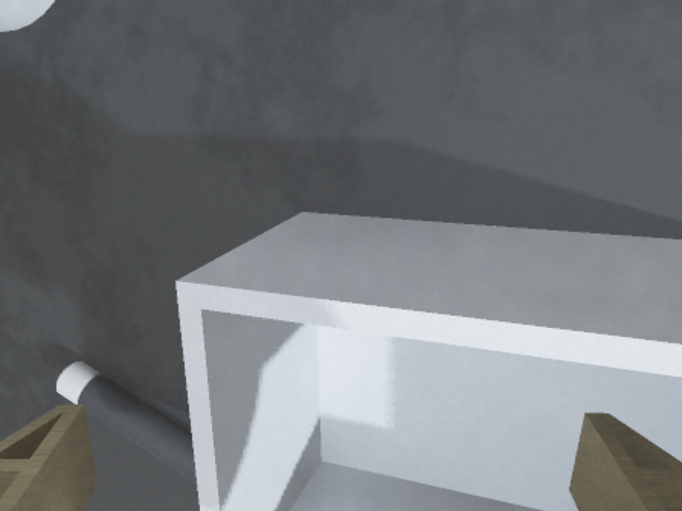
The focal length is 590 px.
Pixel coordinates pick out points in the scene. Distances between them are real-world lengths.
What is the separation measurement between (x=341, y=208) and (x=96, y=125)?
0.231 ft

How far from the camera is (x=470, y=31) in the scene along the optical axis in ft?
0.382

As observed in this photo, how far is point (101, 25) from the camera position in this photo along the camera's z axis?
5.75 inches

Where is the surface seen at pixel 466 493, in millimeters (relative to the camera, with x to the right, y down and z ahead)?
(31, 58, 144)

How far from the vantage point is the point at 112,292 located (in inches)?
6.72

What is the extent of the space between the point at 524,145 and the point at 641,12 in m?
0.031

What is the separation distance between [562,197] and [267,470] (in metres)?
0.084

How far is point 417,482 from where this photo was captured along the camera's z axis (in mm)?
148

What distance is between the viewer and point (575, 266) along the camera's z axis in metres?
0.100

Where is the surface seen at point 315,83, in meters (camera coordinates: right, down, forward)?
(-0.006, -0.038, 0.131)

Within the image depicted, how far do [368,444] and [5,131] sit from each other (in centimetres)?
13.2

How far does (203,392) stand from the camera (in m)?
0.102

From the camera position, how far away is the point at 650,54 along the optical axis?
0.107 metres

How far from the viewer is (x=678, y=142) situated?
0.359ft
